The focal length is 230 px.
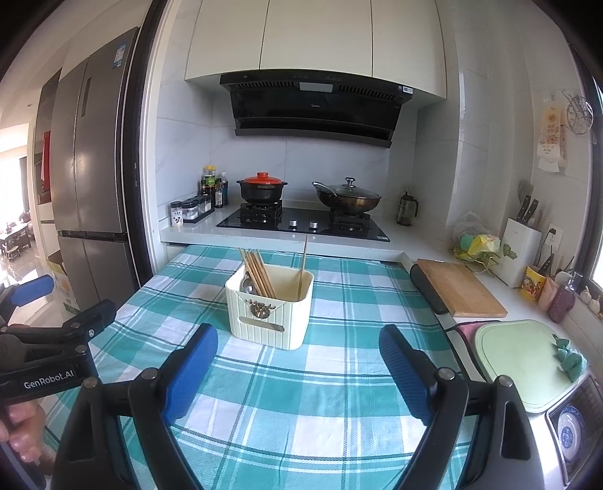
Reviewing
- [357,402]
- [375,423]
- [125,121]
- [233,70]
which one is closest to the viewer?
[375,423]

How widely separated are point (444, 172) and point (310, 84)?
2.459ft

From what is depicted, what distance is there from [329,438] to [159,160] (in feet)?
3.560

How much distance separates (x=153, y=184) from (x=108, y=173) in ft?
0.916

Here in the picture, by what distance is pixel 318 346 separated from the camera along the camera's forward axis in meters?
0.476

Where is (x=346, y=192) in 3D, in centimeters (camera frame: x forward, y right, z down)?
(101.0, 22.3, -31.0)

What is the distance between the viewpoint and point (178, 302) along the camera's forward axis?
567mm

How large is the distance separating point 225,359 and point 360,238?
0.744m

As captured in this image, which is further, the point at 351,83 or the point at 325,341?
the point at 351,83

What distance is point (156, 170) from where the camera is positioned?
79.7 centimetres

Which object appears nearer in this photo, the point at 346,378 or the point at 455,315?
the point at 346,378

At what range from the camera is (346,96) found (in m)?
0.940

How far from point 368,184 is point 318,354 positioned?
1.155 meters

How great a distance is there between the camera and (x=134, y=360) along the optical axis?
0.364 m

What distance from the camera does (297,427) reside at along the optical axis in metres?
0.300

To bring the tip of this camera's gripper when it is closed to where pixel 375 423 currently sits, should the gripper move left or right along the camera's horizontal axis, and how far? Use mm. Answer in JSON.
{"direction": "right", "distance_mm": 130}

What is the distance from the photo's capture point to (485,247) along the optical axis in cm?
67.1

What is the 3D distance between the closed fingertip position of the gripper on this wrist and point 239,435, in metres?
0.290

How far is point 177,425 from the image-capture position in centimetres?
26.7

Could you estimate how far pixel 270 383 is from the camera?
1.249 feet

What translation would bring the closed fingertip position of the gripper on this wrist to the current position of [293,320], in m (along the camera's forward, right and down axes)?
(0.296, -0.008, 0.076)

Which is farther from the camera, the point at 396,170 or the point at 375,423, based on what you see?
the point at 396,170

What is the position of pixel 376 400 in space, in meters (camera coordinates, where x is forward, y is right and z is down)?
(0.347, 0.143, 0.253)

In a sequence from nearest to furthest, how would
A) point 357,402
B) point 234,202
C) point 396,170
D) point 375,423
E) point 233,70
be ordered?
point 375,423, point 357,402, point 233,70, point 396,170, point 234,202

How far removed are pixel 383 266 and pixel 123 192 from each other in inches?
44.16

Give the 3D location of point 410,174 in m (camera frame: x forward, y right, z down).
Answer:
(1.261, 0.708, -0.541)

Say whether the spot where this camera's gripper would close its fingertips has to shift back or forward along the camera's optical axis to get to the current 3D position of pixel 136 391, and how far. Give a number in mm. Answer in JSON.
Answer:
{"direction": "back", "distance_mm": 66}
